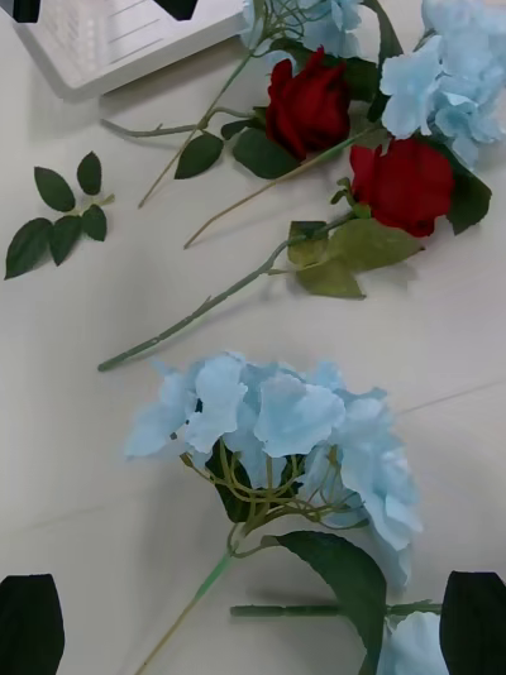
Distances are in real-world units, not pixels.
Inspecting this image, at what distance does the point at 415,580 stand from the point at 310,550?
0.272 ft

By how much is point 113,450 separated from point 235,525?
123 mm

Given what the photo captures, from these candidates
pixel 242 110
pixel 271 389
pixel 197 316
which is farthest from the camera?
pixel 242 110

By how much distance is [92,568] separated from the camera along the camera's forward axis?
344mm

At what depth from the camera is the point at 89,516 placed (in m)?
0.362

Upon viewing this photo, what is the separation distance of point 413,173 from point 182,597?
0.319 meters

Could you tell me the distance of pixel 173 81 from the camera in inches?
22.35

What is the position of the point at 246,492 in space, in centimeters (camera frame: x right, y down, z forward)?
(-0.4, 8.5, 27.0)

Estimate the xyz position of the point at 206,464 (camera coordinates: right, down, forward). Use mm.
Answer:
(-26, 70, 273)

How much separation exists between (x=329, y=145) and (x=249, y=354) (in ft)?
0.684

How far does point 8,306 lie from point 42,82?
358 mm

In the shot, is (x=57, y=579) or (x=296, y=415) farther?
(x=57, y=579)

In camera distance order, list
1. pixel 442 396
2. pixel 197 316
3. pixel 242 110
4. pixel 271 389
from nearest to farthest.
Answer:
1. pixel 271 389
2. pixel 442 396
3. pixel 197 316
4. pixel 242 110

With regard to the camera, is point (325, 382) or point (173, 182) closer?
point (325, 382)

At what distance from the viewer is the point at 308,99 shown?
1.376ft

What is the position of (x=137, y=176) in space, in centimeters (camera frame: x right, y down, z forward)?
(-12.0, -16.7, 51.3)

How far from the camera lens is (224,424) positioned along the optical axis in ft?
0.800

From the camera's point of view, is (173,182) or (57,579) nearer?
(57,579)

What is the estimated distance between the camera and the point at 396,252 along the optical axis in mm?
362

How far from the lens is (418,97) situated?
32.2cm

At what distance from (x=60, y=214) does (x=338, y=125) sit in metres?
0.298

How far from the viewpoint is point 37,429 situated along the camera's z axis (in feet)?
1.346

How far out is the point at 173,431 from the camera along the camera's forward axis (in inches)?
10.05
